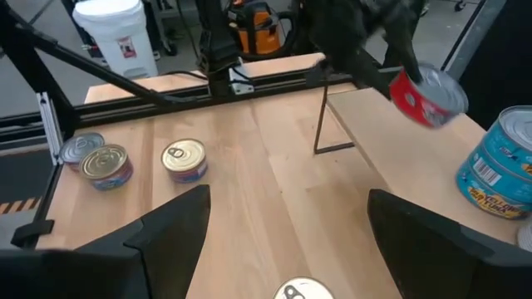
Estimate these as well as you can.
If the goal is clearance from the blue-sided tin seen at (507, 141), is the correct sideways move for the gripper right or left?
left

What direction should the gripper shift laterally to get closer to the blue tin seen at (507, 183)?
right

